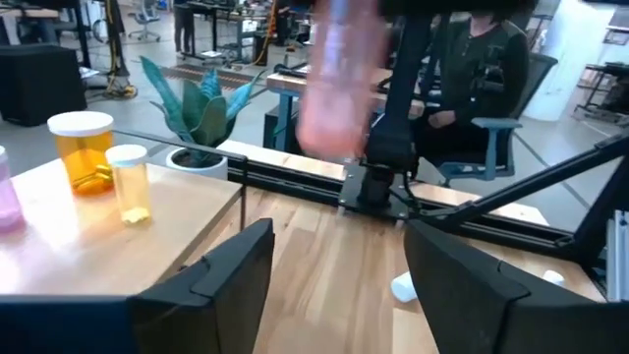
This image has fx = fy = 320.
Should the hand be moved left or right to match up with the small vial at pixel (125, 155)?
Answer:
That's left.
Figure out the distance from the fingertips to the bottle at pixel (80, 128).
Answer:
26.6 cm from the fingertips.
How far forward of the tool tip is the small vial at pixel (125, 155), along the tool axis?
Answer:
13.3 cm in the pointing direction.
